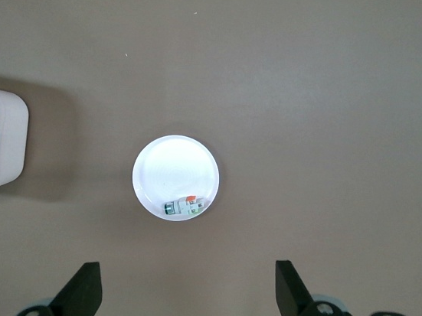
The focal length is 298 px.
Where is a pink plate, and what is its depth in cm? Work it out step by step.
Location: (176, 168)
Endpoints: (132, 178), (219, 178)
Size in pixels = 219 - 132 = 87 px
Real size ≈ 18.4 cm
Depth = focal length * real size / size in pixels = 298 * 18.4 / 87 = 63.0 cm
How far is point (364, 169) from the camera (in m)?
0.631
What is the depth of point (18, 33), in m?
0.622
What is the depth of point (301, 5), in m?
0.599
